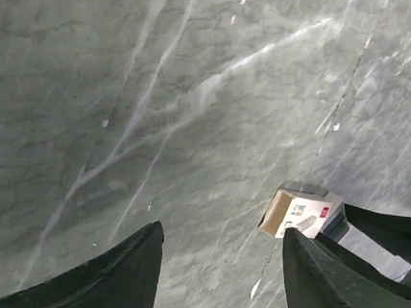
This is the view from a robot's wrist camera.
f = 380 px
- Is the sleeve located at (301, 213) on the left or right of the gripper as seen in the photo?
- To grasp the sleeve located at (301, 213), the jaws have to slide right.
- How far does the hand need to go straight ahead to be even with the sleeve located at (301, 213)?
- Along the gripper's pointing direction, the sleeve located at (301, 213) lies ahead of the fingertips by 66 mm.
